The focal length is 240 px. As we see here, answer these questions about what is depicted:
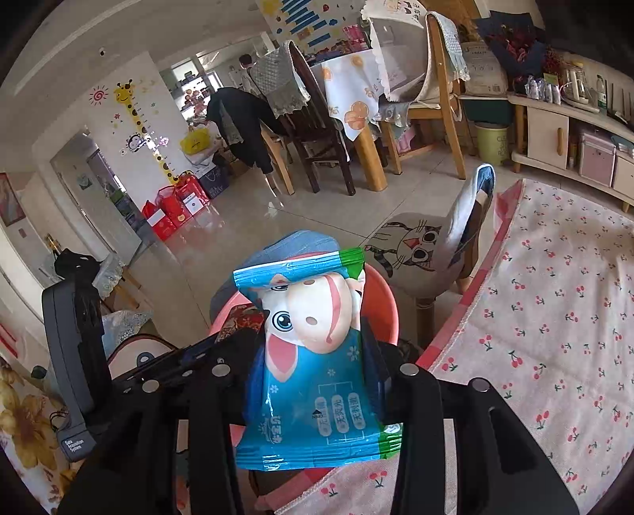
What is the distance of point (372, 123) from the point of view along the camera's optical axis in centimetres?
115.6

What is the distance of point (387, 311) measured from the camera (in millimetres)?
199

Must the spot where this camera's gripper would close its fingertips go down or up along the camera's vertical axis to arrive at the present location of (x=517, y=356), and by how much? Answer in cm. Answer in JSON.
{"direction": "down", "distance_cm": 4.8}

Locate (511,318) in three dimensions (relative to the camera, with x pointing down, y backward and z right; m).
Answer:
(0.055, -0.179, 0.189)

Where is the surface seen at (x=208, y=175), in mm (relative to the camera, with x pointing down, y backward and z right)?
(-1029, -2552, -1308)

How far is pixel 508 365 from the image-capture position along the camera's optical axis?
0.152 m

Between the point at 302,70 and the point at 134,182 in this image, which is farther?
the point at 134,182

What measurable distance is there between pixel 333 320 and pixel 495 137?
1450mm

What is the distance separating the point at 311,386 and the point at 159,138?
3.193 meters

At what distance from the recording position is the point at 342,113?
97.7cm

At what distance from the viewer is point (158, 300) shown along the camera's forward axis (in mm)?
1540

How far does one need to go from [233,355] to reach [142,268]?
288.7 cm

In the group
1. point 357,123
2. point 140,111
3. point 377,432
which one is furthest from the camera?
point 140,111

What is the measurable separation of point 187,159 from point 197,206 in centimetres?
65.4

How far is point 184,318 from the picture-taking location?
124.6 centimetres

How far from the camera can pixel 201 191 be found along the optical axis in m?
2.491

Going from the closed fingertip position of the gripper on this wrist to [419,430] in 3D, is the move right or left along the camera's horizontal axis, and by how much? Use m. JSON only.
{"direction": "right", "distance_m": 0.026}

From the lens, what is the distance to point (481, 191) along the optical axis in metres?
0.339

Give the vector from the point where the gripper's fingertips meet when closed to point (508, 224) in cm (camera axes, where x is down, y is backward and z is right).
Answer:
(-8.8, -12.9, 26.0)

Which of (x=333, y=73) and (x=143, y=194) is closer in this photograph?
(x=333, y=73)

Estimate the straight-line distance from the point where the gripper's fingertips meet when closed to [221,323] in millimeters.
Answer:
183

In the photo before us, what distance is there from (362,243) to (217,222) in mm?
1504

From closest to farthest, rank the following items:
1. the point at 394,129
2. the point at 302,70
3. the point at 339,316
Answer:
the point at 339,316 → the point at 302,70 → the point at 394,129

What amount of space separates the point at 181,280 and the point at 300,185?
1.135 m

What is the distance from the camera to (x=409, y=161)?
1423 millimetres

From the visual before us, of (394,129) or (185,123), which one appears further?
(185,123)

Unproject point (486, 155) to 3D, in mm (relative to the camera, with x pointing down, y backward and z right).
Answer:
(-621, -1078, 976)
